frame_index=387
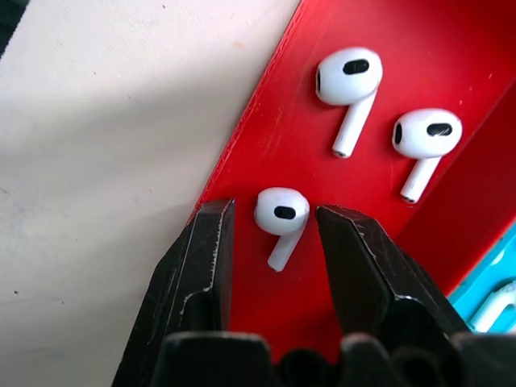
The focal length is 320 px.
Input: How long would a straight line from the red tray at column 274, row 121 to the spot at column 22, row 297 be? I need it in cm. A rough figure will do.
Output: approx. 11 cm
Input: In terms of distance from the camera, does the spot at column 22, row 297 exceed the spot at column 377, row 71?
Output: yes
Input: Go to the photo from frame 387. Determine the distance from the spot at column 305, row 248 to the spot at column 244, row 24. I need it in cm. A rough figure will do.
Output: approx. 8 cm
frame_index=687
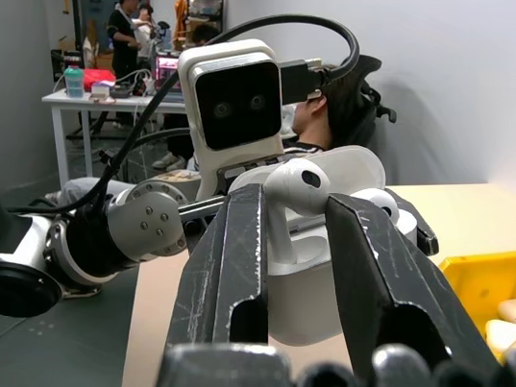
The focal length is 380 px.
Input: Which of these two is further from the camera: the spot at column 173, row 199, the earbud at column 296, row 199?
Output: the spot at column 173, row 199
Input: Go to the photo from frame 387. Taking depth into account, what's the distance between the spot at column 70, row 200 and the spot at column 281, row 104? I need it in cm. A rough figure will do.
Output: approx. 8 cm
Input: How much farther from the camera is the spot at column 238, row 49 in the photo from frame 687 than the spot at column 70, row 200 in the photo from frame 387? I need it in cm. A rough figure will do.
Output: 7 cm
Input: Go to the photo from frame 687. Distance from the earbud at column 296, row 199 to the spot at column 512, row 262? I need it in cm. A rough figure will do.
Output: approx. 41 cm
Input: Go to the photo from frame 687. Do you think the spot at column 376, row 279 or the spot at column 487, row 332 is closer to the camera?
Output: the spot at column 376, row 279
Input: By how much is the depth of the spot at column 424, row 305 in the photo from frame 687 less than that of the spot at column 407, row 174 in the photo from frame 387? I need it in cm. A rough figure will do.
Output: 5 cm
